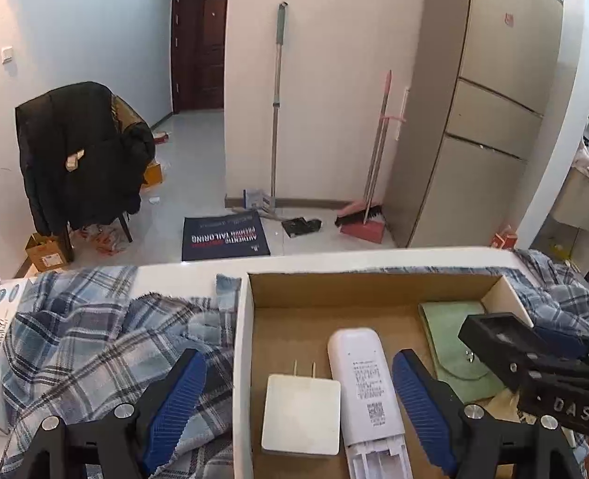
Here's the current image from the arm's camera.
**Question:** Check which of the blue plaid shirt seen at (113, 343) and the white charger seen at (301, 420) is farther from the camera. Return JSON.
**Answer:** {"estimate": "blue plaid shirt"}

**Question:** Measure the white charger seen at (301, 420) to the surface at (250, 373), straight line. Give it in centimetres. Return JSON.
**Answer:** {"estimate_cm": 5.2}

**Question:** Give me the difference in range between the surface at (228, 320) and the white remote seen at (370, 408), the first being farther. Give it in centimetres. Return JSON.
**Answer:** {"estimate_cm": 5.5}

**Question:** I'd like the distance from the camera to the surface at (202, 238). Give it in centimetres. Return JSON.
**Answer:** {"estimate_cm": 143.7}

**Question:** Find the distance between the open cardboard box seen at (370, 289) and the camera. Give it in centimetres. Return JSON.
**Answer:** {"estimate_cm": 21.7}

